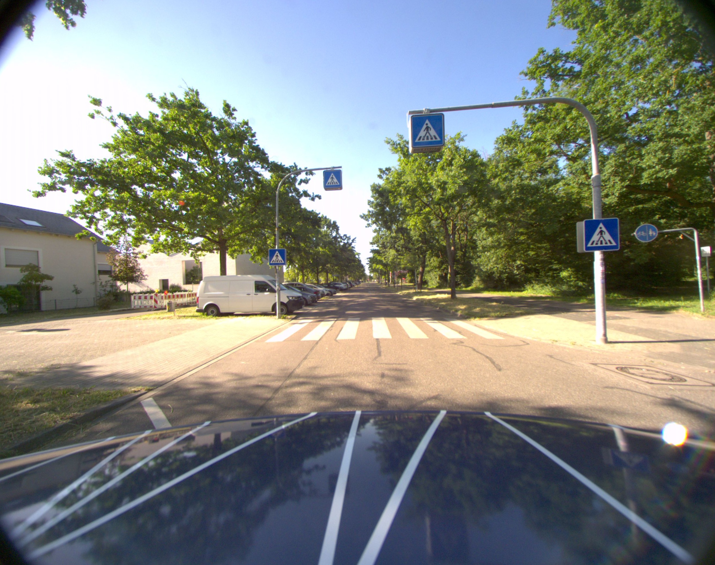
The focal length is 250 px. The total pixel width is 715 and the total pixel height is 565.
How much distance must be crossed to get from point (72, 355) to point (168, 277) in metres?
47.4

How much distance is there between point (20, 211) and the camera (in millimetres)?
23232

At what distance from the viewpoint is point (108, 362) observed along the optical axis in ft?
19.5

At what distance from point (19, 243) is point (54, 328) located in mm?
18216

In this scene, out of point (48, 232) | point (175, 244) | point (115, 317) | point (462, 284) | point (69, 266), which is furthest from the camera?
point (462, 284)

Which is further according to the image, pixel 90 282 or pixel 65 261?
pixel 90 282

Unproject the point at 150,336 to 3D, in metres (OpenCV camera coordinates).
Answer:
(-7.26, 1.78, 8.74)

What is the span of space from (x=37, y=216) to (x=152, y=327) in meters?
26.7

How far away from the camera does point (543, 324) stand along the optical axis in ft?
29.2

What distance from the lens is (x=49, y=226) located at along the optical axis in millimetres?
22965

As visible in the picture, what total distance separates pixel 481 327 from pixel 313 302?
11.4 metres

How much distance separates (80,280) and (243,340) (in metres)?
28.6

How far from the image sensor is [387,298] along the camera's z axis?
78.9 feet

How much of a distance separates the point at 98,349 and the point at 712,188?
2788 cm

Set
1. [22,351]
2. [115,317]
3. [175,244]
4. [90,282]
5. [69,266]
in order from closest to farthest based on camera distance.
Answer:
[22,351]
[115,317]
[175,244]
[69,266]
[90,282]

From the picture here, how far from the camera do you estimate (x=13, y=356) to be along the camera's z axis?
6.55 meters

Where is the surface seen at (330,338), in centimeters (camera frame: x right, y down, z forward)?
(-88, 161, 767)

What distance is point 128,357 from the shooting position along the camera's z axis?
6274 mm

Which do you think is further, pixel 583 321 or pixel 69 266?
pixel 69 266

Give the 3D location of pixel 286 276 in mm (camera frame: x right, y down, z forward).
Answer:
(-19295, -2490, 66558)

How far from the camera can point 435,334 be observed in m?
7.83

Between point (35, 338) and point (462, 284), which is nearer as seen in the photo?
point (35, 338)

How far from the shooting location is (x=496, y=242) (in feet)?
78.4
